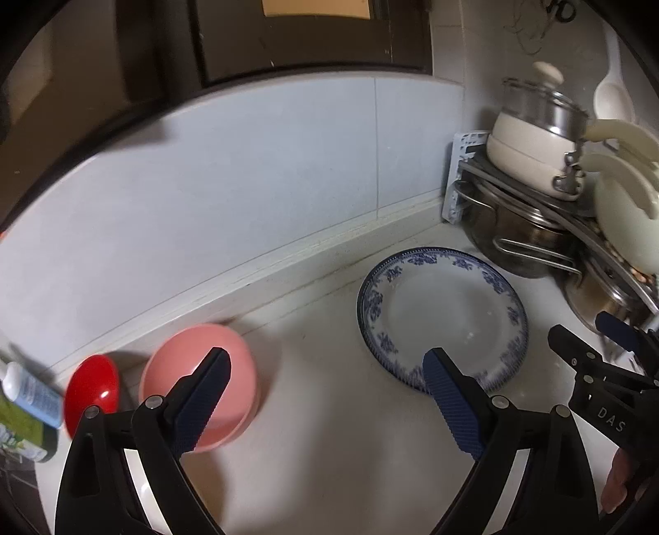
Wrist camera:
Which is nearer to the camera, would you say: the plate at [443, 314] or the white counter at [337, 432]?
The white counter.
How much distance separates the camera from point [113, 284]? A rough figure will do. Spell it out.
Twenty centimetres.
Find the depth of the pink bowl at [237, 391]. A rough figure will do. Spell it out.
Twenty-two centimetres.
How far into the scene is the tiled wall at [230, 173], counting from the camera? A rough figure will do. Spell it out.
Twenty-one centimetres.
